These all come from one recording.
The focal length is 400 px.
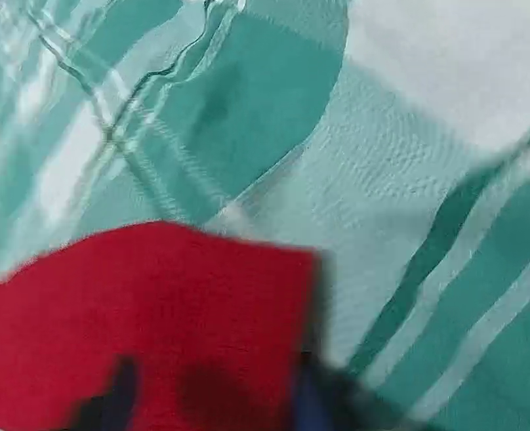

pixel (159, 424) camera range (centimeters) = 11
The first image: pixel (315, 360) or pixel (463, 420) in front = pixel (463, 420)
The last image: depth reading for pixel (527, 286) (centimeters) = 7
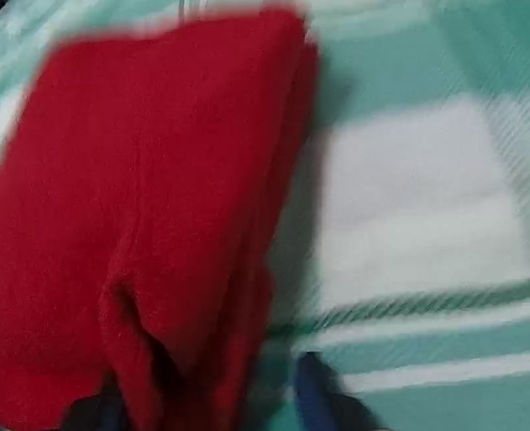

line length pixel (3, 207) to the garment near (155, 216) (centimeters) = 11
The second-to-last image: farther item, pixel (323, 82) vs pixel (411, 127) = pixel (323, 82)
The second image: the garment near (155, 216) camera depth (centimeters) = 11
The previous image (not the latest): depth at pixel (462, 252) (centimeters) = 9
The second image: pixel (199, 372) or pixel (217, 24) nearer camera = pixel (199, 372)
